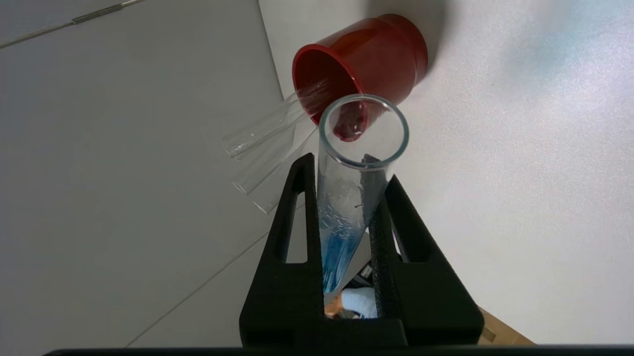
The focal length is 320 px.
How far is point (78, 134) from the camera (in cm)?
33.3
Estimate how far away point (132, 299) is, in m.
0.465
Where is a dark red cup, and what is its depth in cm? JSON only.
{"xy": [368, 60], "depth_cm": 22.5}
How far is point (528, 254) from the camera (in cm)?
31.1
